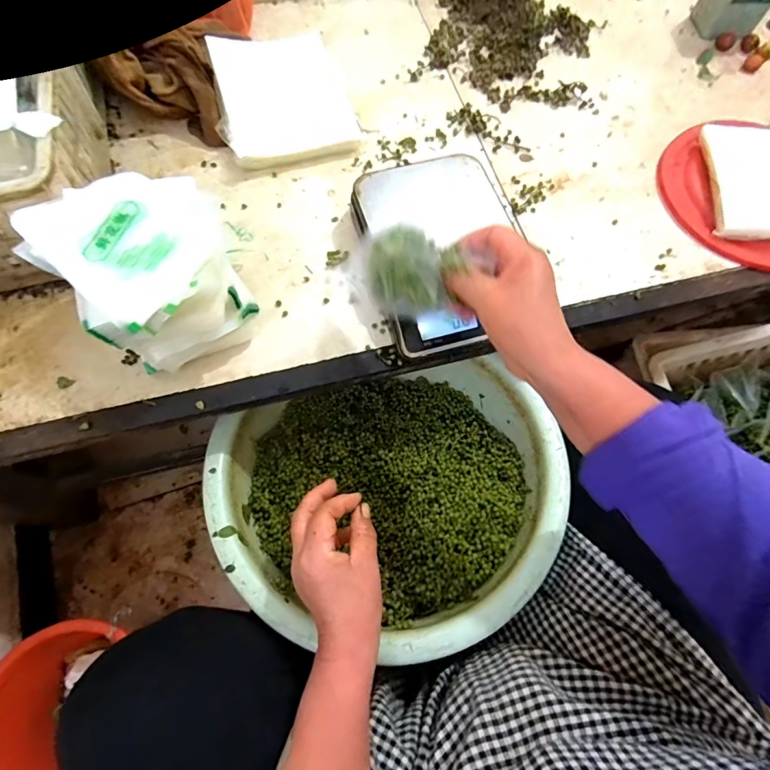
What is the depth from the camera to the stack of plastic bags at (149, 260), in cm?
41.8
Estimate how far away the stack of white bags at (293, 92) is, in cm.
57.6
